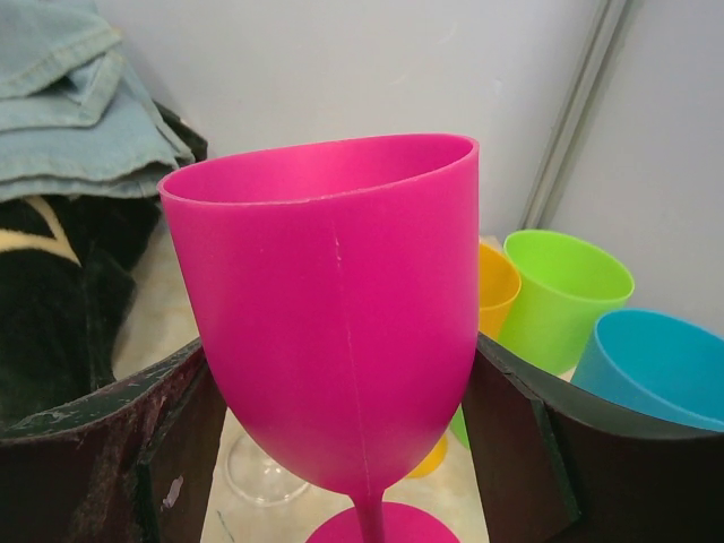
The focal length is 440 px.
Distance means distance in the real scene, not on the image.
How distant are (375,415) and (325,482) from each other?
0.098 ft

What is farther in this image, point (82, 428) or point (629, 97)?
point (629, 97)

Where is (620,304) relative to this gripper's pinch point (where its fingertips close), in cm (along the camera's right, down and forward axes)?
(15.5, -0.3, 10.9)

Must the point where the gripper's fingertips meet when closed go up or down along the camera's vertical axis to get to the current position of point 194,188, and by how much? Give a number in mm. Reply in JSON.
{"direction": "up", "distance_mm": 43}

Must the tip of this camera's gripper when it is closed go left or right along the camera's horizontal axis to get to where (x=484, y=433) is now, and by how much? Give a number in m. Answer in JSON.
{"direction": "right", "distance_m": 0.026}

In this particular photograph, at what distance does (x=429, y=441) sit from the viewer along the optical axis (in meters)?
0.109

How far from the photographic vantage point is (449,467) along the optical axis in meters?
0.106

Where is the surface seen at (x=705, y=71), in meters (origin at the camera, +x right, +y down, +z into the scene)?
(0.325, -0.192, 0.415)

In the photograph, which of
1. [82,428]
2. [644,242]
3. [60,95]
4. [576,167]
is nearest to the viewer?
[82,428]

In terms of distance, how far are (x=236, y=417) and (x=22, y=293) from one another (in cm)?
24.7

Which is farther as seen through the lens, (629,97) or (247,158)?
(629,97)

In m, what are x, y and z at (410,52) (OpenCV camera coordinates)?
(0.055, -0.255, 0.505)

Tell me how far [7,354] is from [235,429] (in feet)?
0.779

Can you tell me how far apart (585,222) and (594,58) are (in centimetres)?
19.6

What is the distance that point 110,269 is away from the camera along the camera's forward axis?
0.341m

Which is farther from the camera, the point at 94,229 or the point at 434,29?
the point at 434,29

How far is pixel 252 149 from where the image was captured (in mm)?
532

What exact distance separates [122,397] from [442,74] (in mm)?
534

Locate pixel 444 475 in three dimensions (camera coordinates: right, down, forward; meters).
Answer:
(0.021, 0.051, 0.112)

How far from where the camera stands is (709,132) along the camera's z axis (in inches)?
16.15

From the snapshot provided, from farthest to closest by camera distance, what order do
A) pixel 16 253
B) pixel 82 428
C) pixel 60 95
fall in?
pixel 60 95 > pixel 16 253 > pixel 82 428

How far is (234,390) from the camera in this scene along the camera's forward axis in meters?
0.098

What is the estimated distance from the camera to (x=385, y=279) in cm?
7.8

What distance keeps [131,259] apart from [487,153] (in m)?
0.451

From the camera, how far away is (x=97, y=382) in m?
0.286

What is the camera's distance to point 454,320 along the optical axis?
9.4 centimetres

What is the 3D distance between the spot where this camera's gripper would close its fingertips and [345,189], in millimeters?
50
